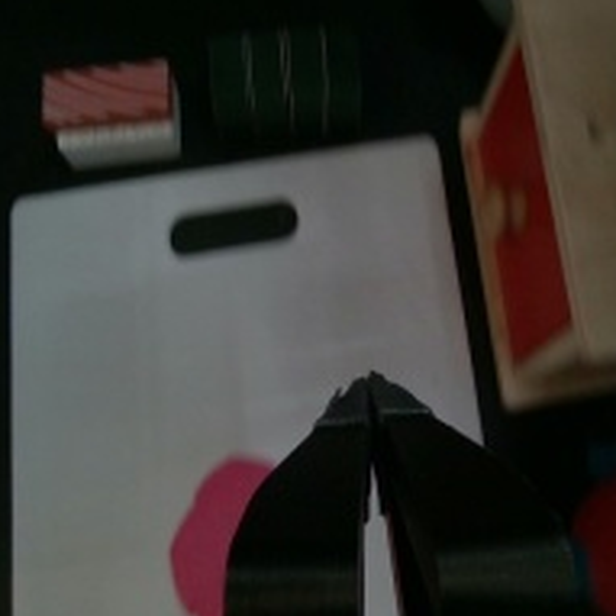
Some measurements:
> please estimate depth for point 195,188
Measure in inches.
Maybe 12.6in.
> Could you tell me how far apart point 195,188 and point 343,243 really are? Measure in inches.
3.7in
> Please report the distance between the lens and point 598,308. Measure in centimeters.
20.8cm from the camera.
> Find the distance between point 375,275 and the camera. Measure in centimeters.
Roughly 30.9cm from the viewpoint.
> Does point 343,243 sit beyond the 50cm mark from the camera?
no
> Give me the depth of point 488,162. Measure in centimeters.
Looks like 30.1cm.
